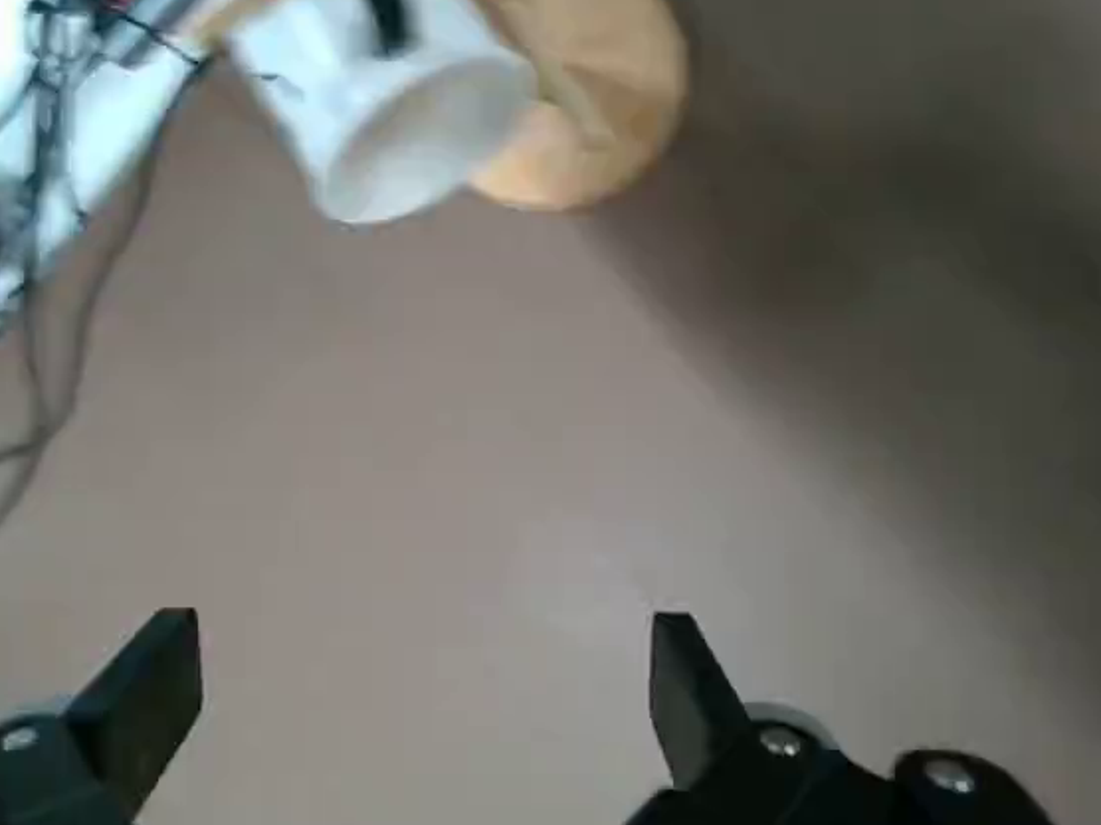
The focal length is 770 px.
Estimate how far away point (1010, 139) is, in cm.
39.6
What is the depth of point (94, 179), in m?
0.533
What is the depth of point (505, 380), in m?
0.470
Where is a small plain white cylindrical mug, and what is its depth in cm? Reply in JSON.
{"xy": [391, 133], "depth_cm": 28.8}
